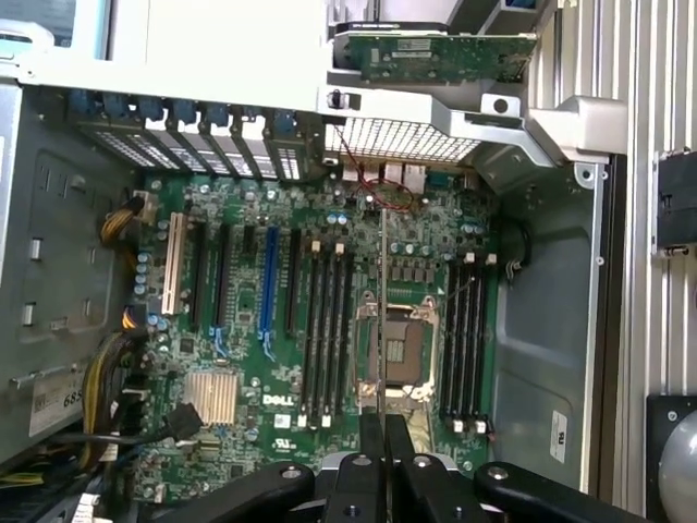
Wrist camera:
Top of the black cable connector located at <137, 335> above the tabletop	88 millimetres
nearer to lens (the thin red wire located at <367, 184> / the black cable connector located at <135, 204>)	the black cable connector
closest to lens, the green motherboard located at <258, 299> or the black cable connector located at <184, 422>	the black cable connector
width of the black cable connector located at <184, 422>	25 millimetres
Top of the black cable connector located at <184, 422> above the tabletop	81 millimetres
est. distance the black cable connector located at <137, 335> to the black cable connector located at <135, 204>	97 millimetres
